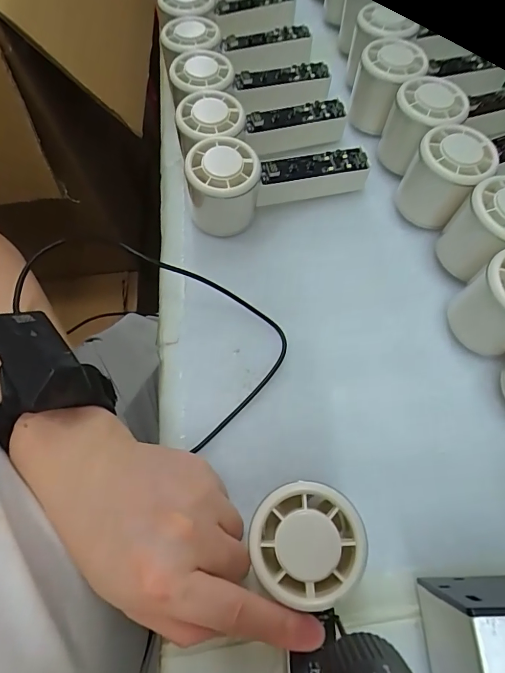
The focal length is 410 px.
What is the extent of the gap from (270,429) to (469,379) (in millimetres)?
145

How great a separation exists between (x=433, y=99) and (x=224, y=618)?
0.374 metres

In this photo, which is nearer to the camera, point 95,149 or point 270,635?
point 270,635

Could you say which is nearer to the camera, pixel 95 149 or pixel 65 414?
pixel 65 414

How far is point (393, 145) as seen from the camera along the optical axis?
351mm

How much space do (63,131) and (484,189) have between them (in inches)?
17.44

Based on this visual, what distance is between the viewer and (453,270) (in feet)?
1.020

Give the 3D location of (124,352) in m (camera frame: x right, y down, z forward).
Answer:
(-0.157, 0.019, 0.505)

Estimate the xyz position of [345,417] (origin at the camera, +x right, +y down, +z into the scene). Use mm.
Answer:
(65, 57, 286)

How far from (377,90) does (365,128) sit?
36mm

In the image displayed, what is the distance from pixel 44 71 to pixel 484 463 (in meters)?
0.520

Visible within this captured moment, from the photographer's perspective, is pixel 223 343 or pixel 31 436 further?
pixel 223 343

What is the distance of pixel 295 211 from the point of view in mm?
353

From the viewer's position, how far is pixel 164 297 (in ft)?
1.088

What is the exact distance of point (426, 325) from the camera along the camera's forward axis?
31.1cm

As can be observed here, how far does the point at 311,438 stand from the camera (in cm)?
28.3

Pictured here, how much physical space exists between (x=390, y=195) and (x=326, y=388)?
18.4cm

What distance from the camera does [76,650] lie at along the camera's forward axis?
0.223 m

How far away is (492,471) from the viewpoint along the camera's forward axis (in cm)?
25.9

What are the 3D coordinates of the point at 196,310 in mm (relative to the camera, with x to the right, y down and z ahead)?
(-44, -20, 319)

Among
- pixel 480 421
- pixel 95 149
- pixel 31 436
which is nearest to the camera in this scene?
pixel 31 436

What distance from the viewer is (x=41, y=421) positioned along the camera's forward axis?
23.2cm

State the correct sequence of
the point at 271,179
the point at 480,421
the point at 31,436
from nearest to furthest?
the point at 31,436 → the point at 480,421 → the point at 271,179
